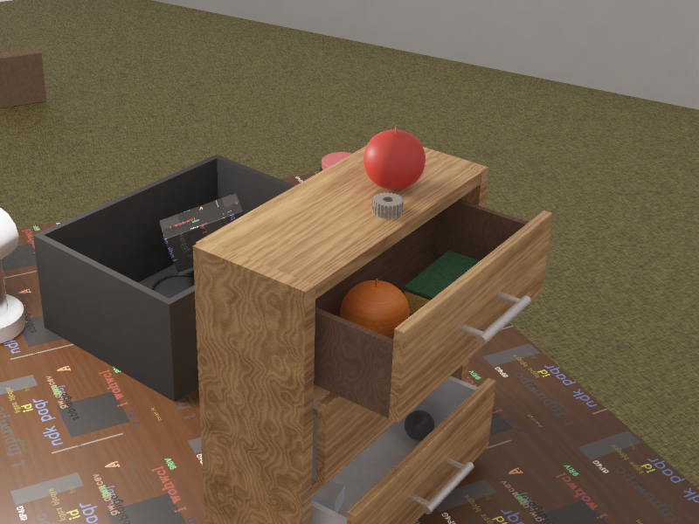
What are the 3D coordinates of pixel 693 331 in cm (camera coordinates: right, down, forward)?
(103.6, 20.9, 343.8)

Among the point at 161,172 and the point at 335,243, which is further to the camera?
the point at 161,172

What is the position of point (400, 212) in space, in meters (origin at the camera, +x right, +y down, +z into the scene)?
(0.058, -0.056, 1.305)

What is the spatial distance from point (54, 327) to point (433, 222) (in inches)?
27.29

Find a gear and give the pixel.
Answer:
[388, 205]

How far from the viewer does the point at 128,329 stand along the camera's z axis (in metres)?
1.68

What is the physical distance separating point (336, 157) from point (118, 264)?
44.2 cm

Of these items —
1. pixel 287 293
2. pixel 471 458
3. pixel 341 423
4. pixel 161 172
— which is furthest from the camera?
pixel 161 172

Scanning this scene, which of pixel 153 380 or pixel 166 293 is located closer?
pixel 153 380

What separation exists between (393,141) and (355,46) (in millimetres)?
4298

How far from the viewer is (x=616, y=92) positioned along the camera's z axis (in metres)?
5.10

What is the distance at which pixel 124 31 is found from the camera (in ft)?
18.45

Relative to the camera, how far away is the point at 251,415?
4.231ft

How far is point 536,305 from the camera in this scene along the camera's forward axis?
3.54 metres

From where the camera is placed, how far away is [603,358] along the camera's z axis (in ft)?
10.82

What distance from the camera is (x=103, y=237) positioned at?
1857 millimetres

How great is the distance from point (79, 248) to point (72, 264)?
115 mm

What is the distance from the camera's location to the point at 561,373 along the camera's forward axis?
1.77m
